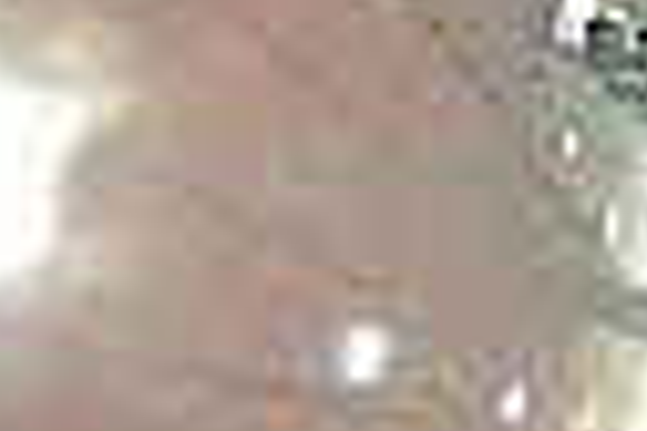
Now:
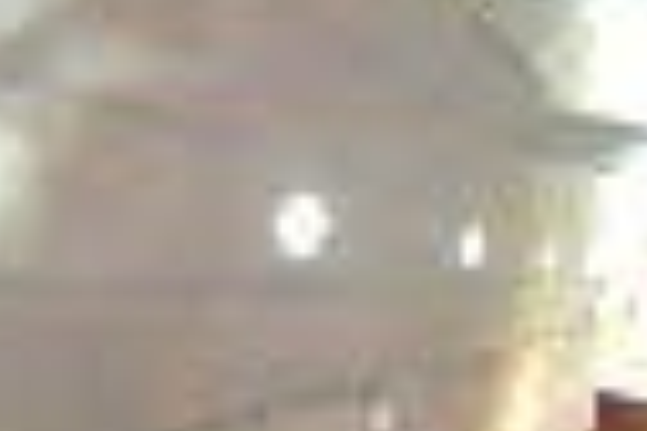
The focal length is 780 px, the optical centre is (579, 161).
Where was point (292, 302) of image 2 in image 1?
[339, 422]
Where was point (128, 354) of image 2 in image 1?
out of view
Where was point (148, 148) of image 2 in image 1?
[240, 253]
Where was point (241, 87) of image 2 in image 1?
[331, 212]
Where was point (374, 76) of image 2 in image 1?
[451, 222]
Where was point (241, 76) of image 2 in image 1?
[333, 203]
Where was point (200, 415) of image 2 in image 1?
out of view
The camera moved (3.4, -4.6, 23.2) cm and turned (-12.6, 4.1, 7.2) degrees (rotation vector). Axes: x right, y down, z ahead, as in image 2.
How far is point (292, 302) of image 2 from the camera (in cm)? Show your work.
Same point in image 1: (339, 422)
Lens distortion: too large to triangulate
Depth ≈ 355.4 cm
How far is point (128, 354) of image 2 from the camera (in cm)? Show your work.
Same point in image 1: out of view, so can't triangulate
Depth ≈ 261.1 cm
